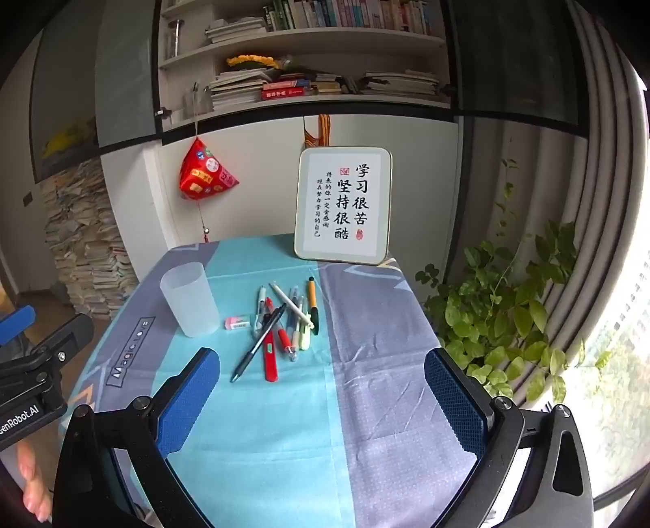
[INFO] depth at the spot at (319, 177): 0.487 m
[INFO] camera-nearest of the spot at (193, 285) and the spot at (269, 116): The spot at (193, 285)
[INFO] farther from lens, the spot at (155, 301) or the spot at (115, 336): The spot at (155, 301)
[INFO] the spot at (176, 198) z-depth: 0.755 m
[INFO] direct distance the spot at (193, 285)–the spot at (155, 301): 0.205 m
